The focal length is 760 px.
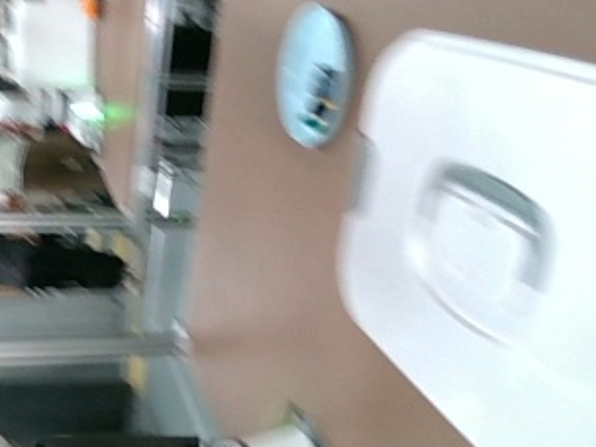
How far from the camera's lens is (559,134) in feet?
1.40

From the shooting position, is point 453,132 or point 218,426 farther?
point 218,426

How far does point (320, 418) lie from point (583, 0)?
628 millimetres

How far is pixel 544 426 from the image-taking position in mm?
436

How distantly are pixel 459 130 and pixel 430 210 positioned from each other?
5.9cm

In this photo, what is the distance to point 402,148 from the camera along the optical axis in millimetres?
560

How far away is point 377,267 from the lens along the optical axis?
0.59m

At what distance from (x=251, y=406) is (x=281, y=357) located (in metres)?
0.16

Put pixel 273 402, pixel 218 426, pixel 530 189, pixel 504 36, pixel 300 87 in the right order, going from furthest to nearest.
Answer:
pixel 218 426, pixel 273 402, pixel 300 87, pixel 504 36, pixel 530 189

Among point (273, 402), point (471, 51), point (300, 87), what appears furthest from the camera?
point (273, 402)

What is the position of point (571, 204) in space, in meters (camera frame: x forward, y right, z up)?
(0.419, 0.139, 0.010)

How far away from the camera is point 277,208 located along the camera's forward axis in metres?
1.18

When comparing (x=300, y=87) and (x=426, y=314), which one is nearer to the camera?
(x=426, y=314)

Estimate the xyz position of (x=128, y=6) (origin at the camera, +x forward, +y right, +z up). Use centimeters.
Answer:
(228.1, -52.2, 66.7)

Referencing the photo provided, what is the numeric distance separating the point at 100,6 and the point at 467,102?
248.5 centimetres

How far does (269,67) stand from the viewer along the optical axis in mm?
1212

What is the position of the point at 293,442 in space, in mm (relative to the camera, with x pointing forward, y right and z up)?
(1049, -9, -299)

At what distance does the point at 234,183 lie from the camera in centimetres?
136.5

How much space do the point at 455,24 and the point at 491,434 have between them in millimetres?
441

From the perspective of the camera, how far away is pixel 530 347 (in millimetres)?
446

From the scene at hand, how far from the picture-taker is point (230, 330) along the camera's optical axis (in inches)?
53.80

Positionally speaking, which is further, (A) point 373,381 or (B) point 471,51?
(A) point 373,381

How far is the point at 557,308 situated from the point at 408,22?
0.50 m
